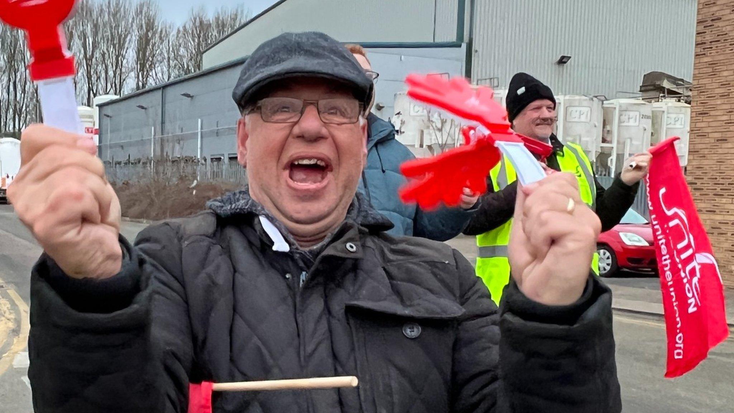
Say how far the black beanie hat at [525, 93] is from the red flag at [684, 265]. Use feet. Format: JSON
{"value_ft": 2.6}
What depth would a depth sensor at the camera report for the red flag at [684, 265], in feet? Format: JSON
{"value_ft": 11.1}
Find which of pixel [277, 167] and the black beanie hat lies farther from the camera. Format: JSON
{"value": "black beanie hat"}
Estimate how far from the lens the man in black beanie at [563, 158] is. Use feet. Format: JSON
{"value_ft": 12.1}
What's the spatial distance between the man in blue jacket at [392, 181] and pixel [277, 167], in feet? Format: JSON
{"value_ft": 3.1}
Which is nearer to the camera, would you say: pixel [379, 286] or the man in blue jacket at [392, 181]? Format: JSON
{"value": "pixel [379, 286]"}
